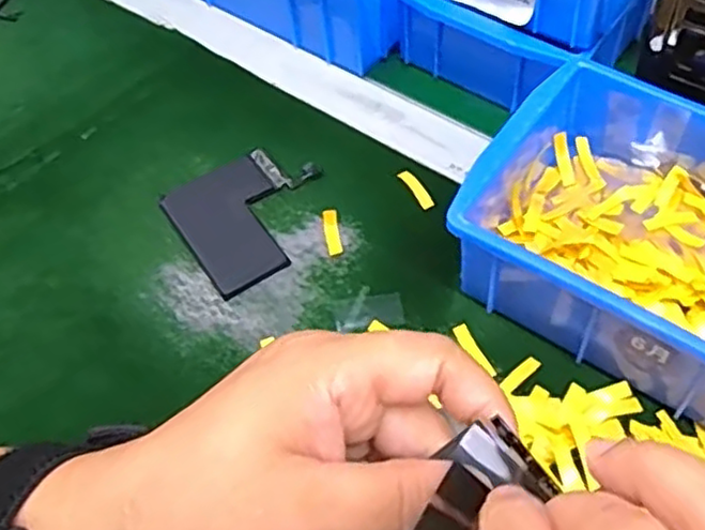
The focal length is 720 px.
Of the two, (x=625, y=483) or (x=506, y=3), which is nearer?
(x=625, y=483)

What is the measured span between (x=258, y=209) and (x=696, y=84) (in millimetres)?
238

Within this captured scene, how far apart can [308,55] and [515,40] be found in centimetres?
14.9

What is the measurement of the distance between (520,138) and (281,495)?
210 millimetres

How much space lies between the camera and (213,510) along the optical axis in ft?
0.623

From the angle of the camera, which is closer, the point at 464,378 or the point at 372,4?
the point at 464,378

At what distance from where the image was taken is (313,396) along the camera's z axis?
200mm

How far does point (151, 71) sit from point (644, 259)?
325 millimetres

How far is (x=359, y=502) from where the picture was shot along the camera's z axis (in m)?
0.190

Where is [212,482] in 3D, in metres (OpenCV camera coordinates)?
(-0.034, 0.053, 0.192)

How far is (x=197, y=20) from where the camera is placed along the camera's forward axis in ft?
1.641

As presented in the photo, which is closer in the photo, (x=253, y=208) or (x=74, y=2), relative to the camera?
(x=253, y=208)

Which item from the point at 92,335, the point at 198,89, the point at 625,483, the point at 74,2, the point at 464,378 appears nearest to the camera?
the point at 625,483

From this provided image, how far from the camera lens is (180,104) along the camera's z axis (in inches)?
17.65

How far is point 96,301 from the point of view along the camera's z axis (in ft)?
1.210

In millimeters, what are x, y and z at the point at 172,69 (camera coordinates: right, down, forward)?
(-116, -128, 468)

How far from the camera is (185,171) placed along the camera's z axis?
1.360ft

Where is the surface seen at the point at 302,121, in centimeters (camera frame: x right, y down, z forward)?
(-3.0, -8.8, 43.6)

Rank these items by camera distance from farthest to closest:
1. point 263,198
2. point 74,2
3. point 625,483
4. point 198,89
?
point 74,2, point 198,89, point 263,198, point 625,483

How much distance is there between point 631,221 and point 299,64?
0.238m

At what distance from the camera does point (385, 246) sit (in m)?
0.380

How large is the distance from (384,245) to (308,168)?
66 mm

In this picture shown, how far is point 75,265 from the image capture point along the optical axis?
381 mm
